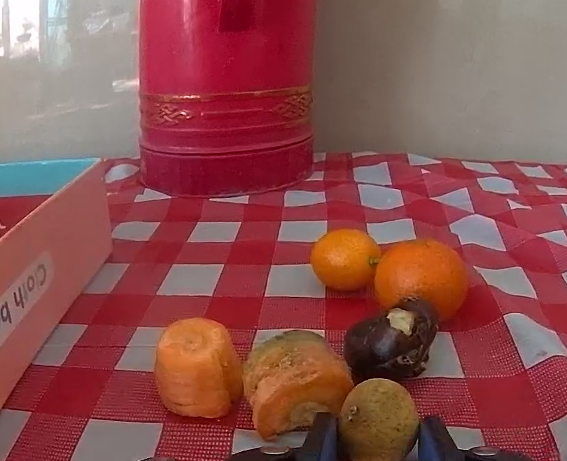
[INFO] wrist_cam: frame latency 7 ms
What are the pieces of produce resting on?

They are on a red and white checked cloth.

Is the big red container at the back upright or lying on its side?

It is standing upright.

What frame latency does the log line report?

The log line reports a frame latency of 7 ms.

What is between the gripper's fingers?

A small, round, brownish fruit is between the gripper's fingers.

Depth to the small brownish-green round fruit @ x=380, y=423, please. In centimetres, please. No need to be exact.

approx. 14 cm

